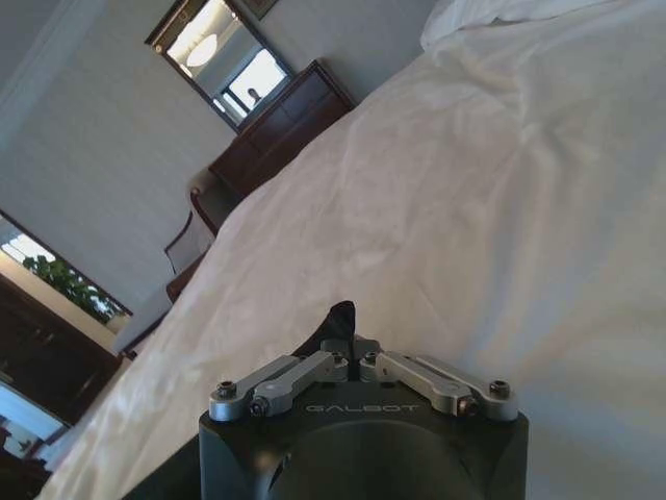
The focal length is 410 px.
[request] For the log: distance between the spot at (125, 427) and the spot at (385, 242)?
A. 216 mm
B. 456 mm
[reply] B
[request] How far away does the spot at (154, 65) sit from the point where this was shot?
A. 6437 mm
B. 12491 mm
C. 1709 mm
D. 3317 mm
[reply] D
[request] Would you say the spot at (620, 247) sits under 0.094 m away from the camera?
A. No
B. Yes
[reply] A
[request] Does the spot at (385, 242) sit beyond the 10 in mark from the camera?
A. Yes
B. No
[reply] A
